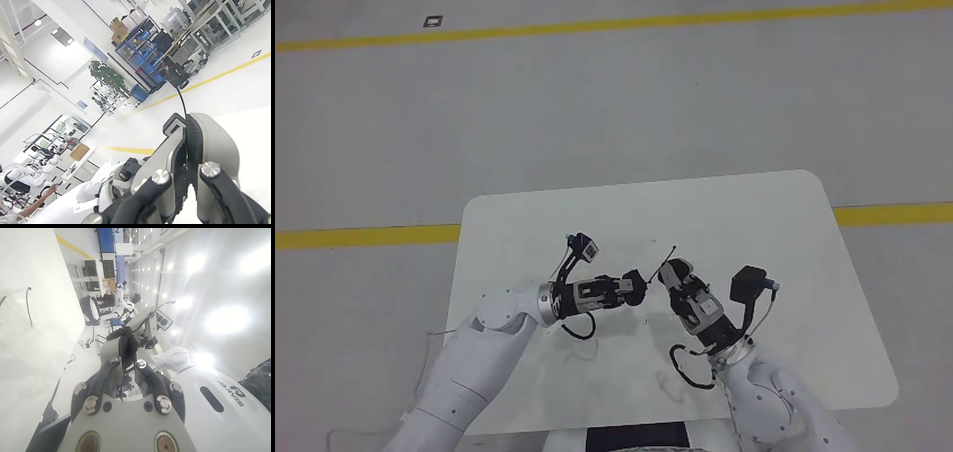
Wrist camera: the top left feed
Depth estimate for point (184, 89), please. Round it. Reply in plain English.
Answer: 12 ft or so.
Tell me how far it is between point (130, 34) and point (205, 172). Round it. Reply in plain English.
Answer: Somewhere around 18 ft.
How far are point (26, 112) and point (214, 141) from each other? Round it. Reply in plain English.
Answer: It's about 24 ft.
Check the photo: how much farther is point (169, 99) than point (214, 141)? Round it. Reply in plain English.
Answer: 13 ft.
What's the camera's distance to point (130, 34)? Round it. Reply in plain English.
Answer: Approximately 17 ft.
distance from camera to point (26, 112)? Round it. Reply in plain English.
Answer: Looks like 22 ft.
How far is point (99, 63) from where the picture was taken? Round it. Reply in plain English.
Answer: About 20 ft from the camera.
